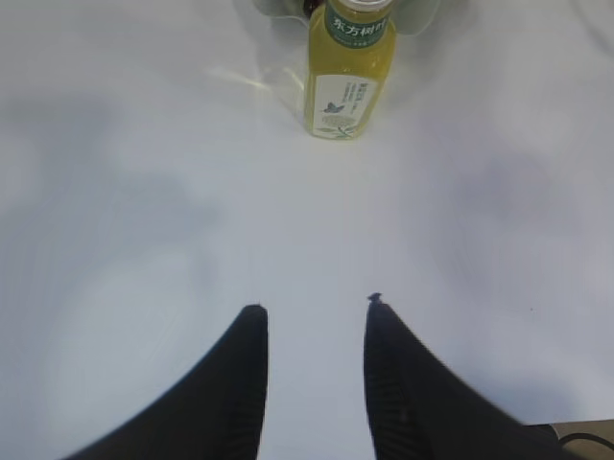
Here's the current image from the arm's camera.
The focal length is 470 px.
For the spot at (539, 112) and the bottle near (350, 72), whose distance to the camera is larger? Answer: the spot at (539, 112)
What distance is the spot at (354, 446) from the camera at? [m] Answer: 0.398 m
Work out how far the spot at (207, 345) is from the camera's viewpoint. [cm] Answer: 41.0 cm
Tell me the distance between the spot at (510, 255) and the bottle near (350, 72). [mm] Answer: 236 mm
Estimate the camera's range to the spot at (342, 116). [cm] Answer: 39.4 cm
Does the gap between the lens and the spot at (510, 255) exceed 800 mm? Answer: no
